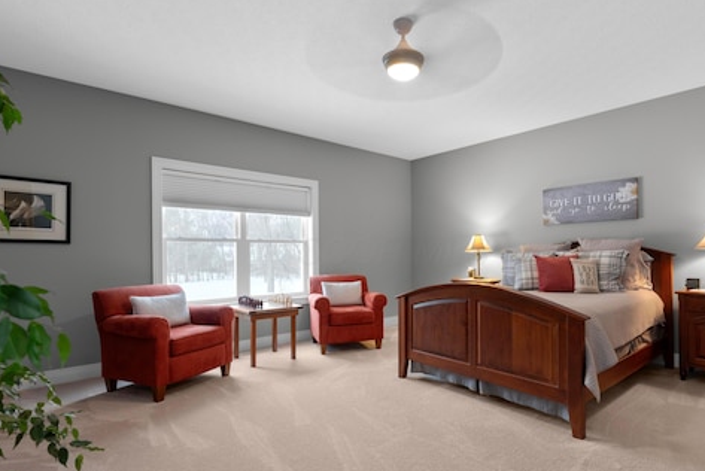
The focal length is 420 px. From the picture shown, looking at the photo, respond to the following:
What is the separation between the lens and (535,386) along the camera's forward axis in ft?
8.46

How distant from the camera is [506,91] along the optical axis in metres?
3.78

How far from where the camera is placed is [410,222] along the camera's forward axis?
6513mm

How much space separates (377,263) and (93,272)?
11.1 feet

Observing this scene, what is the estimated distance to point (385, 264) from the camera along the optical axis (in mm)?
6136

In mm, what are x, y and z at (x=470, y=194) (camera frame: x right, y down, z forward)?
(1637, -557, 5646)

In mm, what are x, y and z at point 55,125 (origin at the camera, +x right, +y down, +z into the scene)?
(-2486, -918, 3866)

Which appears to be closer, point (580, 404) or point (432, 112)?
point (580, 404)

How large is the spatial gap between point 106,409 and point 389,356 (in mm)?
2414

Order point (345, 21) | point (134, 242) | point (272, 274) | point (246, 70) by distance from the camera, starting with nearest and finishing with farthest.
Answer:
point (345, 21) < point (246, 70) < point (134, 242) < point (272, 274)

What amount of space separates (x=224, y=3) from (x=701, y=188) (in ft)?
13.7

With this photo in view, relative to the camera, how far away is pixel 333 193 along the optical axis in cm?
562

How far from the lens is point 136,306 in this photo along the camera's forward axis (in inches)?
140

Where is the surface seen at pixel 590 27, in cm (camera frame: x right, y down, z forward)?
(160, -138, 270)

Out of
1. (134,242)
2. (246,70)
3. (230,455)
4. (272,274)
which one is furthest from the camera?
(272,274)

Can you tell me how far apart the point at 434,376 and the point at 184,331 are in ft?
6.87

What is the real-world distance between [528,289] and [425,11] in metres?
2.67

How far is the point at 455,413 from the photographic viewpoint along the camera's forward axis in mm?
2745

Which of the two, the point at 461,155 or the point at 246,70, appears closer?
the point at 246,70

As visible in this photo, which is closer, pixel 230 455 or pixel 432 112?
pixel 230 455

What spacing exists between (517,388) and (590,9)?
8.09 feet

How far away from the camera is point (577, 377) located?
2357 millimetres

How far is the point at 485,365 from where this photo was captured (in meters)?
2.94
